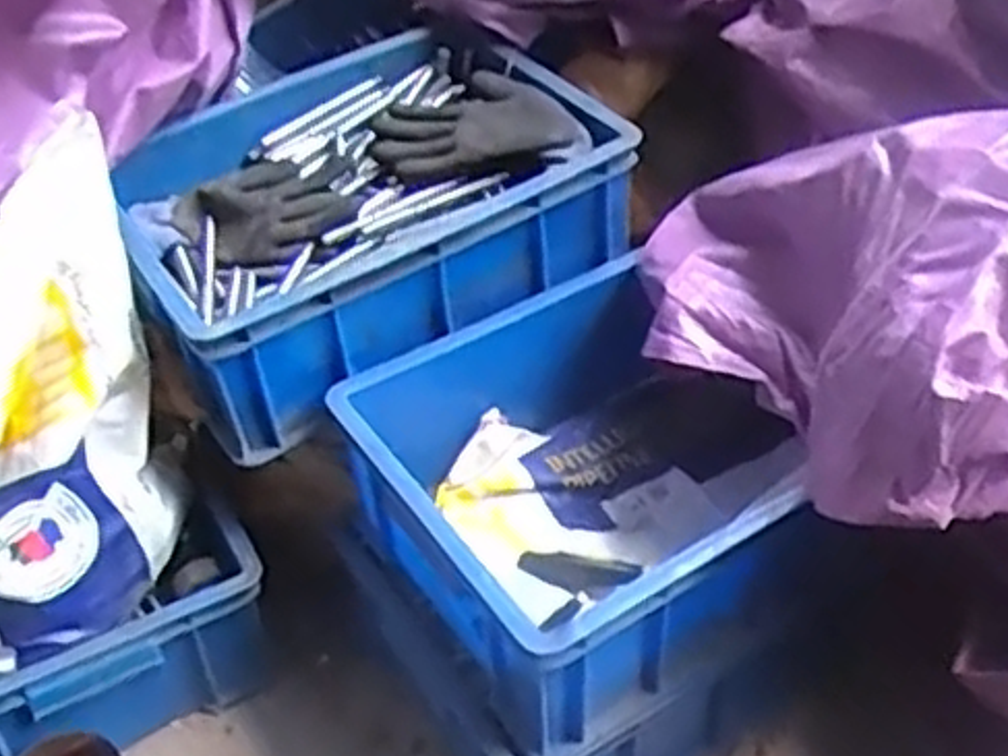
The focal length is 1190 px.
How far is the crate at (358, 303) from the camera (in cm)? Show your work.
Edge pixels: (196, 386), (636, 128)
Real size ≈ 44.1 cm
Size in pixels = √((636 − 196)² + (386 − 128)²) = 510 px
Depth = focal length × real size ÷ size in pixels = 1190 × 44.1 ÷ 510 = 102.9 cm
